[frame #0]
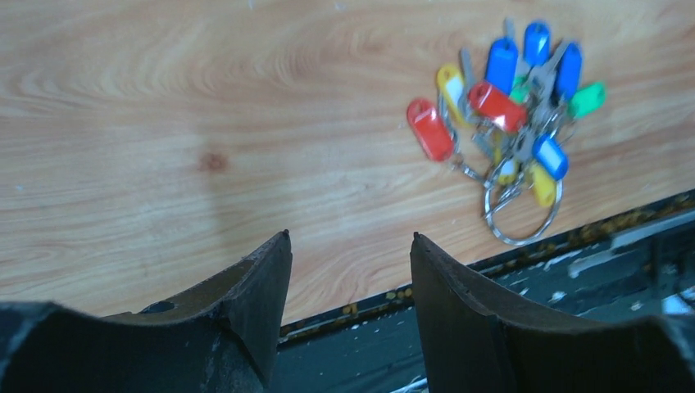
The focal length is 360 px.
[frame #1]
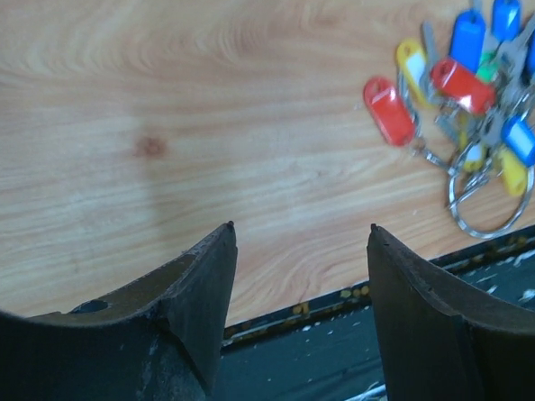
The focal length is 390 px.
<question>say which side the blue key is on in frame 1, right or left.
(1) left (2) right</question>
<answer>2</answer>
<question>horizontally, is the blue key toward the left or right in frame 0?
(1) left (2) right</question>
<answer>2</answer>
